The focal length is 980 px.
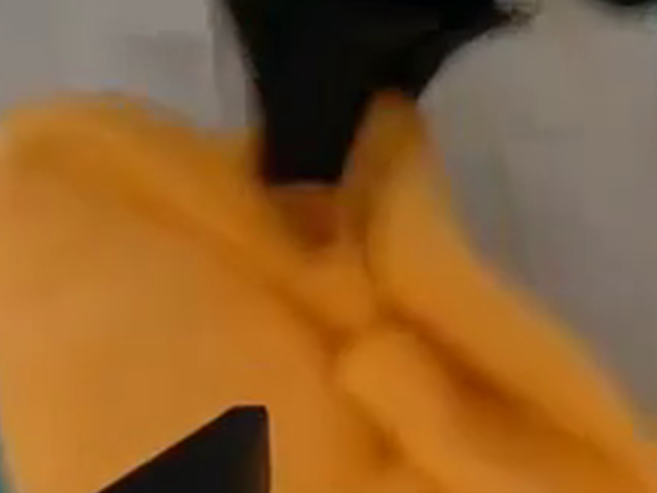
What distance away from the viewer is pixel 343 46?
22.4 centimetres

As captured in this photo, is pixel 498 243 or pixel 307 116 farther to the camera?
pixel 498 243

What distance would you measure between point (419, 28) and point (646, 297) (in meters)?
0.132

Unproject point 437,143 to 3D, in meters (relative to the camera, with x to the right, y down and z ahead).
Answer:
(0.037, -0.034, 0.330)

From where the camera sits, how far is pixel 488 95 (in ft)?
1.158

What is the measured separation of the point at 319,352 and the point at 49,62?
14.1cm

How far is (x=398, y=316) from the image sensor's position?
231 millimetres

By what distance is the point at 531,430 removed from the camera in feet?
0.712

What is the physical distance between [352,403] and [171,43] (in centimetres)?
15.8

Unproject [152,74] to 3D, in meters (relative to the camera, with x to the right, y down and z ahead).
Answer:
(-0.055, -0.054, 0.319)

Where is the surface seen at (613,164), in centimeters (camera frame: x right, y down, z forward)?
(10.2, -2.9, 34.5)

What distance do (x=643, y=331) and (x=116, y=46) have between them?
0.190m

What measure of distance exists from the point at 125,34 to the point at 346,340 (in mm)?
148

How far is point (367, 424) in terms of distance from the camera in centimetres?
22.4

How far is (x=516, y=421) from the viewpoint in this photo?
219 millimetres

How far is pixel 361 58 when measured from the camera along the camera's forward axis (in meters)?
0.229

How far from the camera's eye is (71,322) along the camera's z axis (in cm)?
21.6

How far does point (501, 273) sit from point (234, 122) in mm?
95

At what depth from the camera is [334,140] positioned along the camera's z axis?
0.242 m
